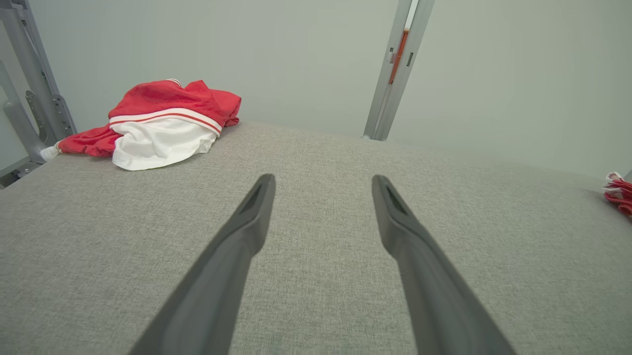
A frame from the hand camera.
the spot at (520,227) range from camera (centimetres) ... 28.6
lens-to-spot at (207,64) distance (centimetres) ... 67.5
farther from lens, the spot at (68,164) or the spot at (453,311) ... spot at (68,164)
